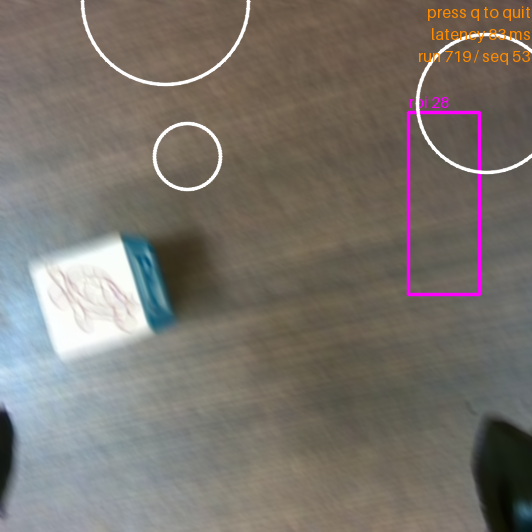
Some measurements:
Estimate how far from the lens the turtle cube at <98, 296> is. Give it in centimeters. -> 14.2 cm
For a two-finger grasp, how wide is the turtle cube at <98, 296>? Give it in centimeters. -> 3.8 cm
